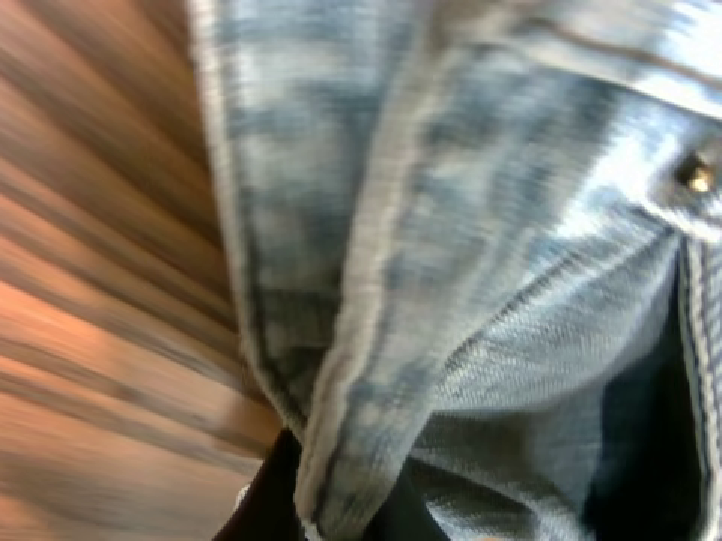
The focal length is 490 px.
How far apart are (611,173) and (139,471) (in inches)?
4.17

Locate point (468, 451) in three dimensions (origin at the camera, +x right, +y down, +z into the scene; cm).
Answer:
(2.5, 4.3, 11.6)

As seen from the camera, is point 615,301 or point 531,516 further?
point 531,516

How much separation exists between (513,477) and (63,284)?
11.3 cm

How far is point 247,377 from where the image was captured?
89 millimetres

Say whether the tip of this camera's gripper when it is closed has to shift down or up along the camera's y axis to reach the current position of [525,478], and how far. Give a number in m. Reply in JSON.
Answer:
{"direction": "down", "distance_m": 0.020}

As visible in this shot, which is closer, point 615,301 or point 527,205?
point 527,205

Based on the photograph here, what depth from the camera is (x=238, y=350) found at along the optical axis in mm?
83

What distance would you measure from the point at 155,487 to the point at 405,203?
85 mm

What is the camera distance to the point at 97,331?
7.1cm

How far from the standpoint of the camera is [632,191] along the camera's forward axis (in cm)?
8.7

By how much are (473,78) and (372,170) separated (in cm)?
1.7

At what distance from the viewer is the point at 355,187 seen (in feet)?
0.223

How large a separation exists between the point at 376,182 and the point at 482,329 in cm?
3.9

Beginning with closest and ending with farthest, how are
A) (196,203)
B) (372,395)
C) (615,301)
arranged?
(196,203) → (372,395) → (615,301)

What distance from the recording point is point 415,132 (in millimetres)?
66

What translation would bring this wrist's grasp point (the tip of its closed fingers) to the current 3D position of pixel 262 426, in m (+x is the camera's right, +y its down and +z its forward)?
(-0.015, -0.001, 0.006)

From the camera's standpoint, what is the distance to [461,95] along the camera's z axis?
0.064 meters

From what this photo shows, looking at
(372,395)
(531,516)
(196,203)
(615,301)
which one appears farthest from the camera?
(531,516)

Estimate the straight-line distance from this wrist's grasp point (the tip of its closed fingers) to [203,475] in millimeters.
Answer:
35

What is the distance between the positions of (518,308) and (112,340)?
7.1cm

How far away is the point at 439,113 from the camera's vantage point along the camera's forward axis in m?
0.065

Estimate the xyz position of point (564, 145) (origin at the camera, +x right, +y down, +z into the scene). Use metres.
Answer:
(0.031, -0.019, 0.075)

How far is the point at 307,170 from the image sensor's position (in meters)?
0.064

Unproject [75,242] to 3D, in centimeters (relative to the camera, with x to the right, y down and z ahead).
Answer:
(-3.6, -0.4, 6.0)

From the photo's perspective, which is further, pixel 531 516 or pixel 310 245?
pixel 531 516

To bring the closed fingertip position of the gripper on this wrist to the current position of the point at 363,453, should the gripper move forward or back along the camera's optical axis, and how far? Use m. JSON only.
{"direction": "back", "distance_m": 0.018}
